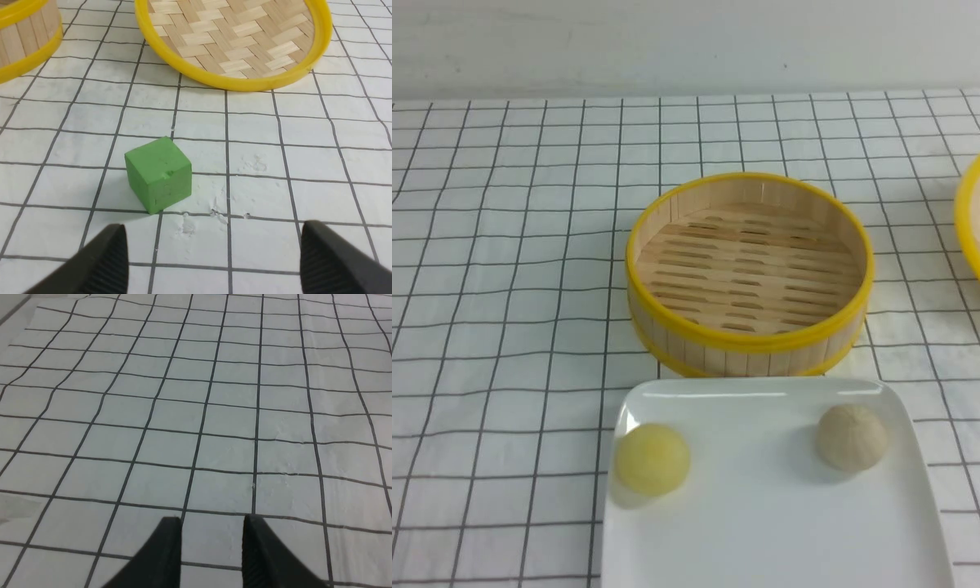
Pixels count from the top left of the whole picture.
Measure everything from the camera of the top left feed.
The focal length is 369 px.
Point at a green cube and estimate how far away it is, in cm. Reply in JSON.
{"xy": [158, 175], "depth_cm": 24.2}
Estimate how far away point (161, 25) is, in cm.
40.2
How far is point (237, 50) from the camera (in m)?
0.42
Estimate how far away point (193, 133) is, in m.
0.33
